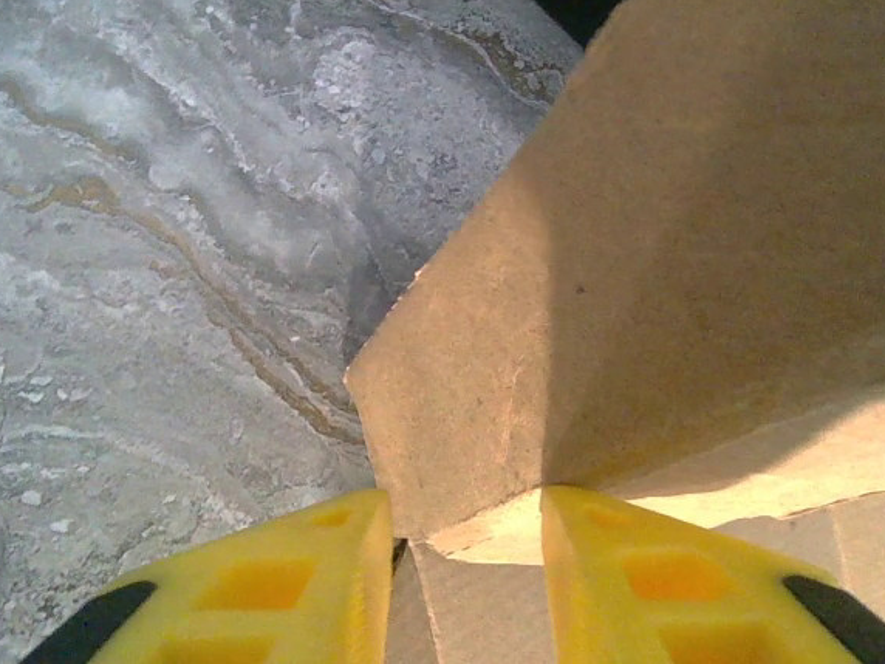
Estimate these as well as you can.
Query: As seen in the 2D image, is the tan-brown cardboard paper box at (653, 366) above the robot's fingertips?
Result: Yes.
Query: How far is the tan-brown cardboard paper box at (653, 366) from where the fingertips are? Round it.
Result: Distance is 0.04 meters.
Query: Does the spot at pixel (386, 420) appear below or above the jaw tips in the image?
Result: In the image, the spot at pixel (386, 420) is above the jaw tips.
